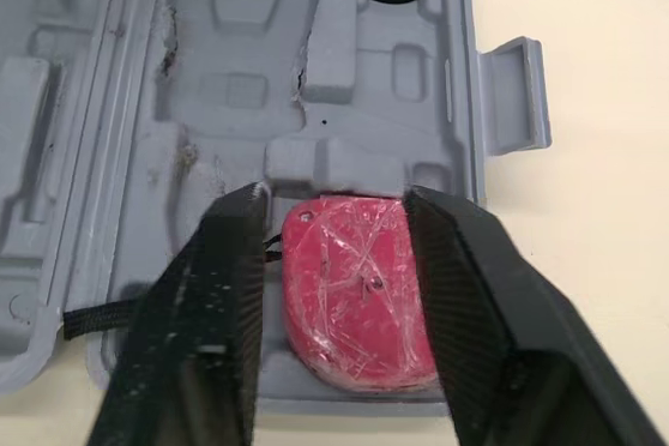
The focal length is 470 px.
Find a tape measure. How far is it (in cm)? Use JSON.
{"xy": [360, 291], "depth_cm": 14.1}
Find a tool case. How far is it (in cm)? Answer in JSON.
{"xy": [216, 29], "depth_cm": 17.5}
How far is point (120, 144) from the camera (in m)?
0.146
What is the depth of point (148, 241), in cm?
14.4
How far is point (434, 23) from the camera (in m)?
0.184
